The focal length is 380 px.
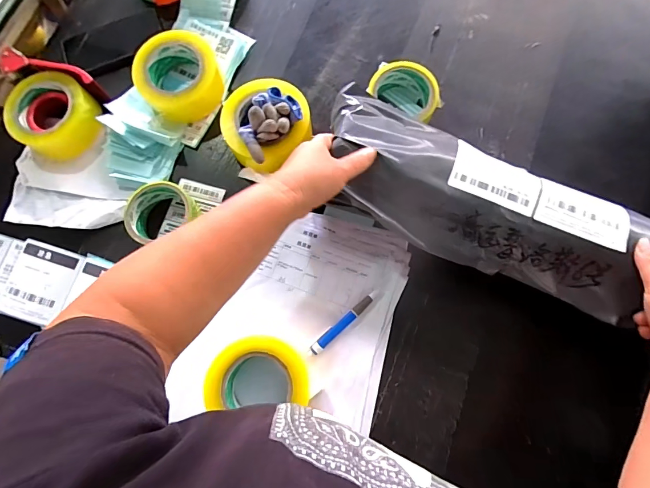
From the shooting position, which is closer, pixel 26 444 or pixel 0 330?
pixel 26 444

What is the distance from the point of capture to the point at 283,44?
0.610 m

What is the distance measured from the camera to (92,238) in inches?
21.31

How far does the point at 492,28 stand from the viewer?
602mm

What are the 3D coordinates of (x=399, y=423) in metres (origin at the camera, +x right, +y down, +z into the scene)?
(0.095, 0.226, 0.470)

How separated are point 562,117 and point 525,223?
0.253 m

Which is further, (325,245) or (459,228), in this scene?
(325,245)

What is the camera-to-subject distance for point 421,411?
0.475 m

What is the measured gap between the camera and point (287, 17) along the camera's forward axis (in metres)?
0.624

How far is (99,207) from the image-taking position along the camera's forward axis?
1.805 feet

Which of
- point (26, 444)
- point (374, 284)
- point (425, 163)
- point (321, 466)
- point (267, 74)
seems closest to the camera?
point (26, 444)

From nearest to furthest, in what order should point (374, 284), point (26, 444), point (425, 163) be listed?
point (26, 444) < point (425, 163) < point (374, 284)

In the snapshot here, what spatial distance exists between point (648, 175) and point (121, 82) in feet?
2.606

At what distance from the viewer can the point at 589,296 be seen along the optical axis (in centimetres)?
43.2

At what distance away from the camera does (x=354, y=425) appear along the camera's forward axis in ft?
1.526

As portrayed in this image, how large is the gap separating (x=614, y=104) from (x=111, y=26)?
0.857 metres

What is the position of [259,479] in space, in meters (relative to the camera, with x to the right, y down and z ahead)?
(-0.034, 0.125, 0.199)

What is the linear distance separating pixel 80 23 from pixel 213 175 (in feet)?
1.231

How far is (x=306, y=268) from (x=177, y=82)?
0.370m

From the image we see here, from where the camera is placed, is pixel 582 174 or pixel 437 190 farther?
pixel 582 174

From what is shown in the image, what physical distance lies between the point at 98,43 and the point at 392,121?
1.866ft

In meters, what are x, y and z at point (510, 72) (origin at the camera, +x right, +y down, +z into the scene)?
(0.290, -0.267, 0.587)

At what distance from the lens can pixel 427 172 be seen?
0.431 m
